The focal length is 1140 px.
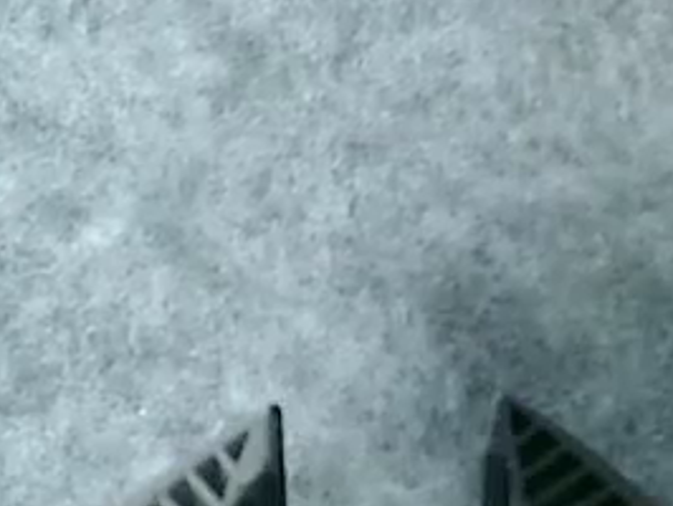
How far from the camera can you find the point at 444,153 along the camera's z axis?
152mm

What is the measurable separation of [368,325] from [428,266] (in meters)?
0.011

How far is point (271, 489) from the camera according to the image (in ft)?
0.394

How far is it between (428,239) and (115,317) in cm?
4.9

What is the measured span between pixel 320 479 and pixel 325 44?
60 millimetres

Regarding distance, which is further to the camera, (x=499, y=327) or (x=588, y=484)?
(x=499, y=327)

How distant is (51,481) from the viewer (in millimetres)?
169

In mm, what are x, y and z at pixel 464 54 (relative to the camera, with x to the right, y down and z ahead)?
(17, -26, 153)

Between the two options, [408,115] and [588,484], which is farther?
[408,115]

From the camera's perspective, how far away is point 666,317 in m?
0.137

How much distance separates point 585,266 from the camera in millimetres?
142

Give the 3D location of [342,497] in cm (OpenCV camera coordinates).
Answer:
(0.1, 3.2, 15.0)

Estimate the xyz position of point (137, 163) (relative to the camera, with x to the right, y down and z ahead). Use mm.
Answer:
(-29, -13, 171)

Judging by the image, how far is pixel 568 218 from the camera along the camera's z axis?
144 millimetres

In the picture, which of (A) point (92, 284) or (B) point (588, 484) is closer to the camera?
(B) point (588, 484)

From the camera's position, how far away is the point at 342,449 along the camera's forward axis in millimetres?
151

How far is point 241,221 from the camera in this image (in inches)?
6.40

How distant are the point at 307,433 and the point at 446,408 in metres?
0.020

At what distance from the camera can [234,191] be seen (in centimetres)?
16.4

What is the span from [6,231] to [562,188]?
87mm
